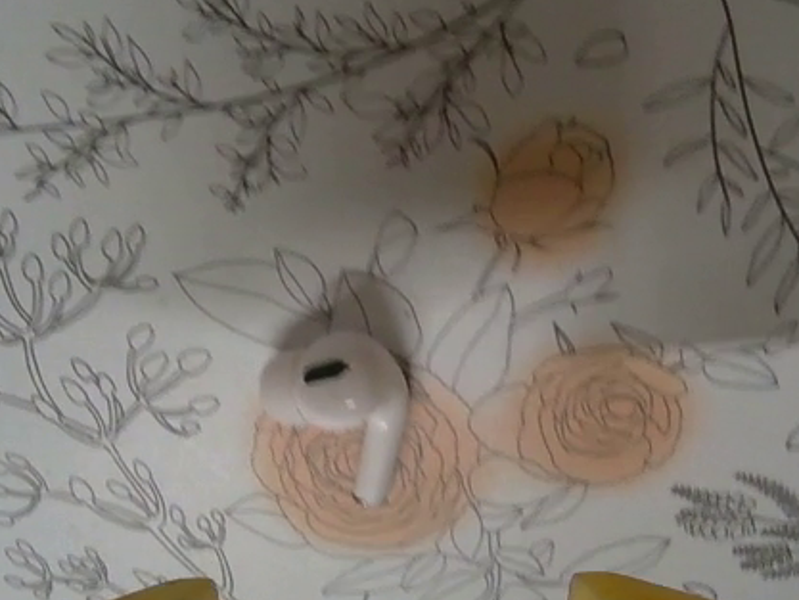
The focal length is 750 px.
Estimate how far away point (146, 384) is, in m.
0.13
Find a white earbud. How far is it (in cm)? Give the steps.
Pixel: (338, 384)
Endpoints: (296, 350), (397, 450)
Span in the image = sqrt((397 - 296)^2 + (450 - 350)^2) = 142 px
Actual span ≈ 2.3 cm
Distance = focal length * actual span / span in the image = 750 * 2.3 / 142 = 12.1 cm
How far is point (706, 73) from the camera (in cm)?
10.2
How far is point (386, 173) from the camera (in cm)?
11.2
